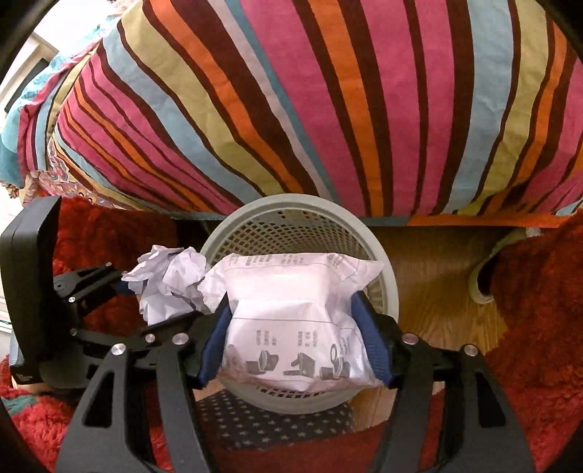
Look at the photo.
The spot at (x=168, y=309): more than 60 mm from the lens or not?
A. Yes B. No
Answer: A
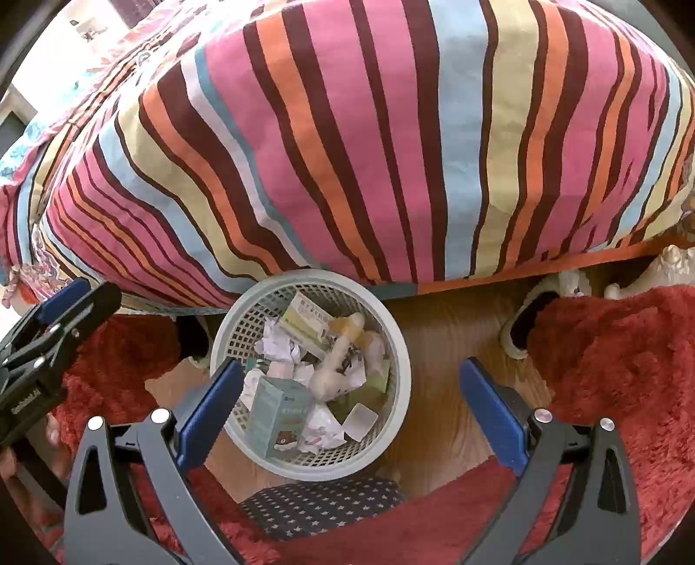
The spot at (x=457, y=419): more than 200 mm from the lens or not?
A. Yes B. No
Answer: A
